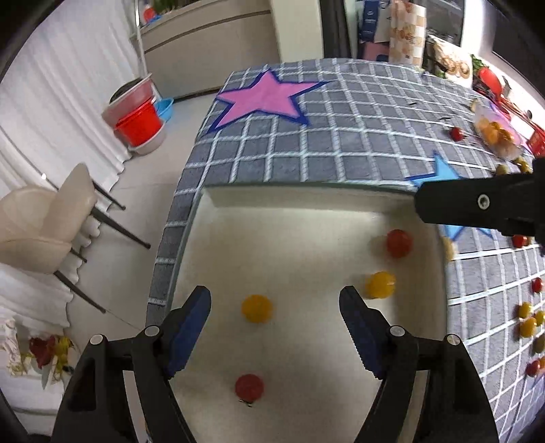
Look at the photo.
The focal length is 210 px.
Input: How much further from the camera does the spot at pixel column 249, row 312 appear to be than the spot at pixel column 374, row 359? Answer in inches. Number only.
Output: 3.2
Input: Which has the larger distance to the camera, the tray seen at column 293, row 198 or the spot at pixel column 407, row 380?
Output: tray seen at column 293, row 198
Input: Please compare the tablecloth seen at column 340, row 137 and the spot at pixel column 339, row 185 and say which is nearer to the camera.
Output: spot at pixel column 339, row 185
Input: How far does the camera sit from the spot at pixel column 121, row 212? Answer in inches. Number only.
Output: 40.6
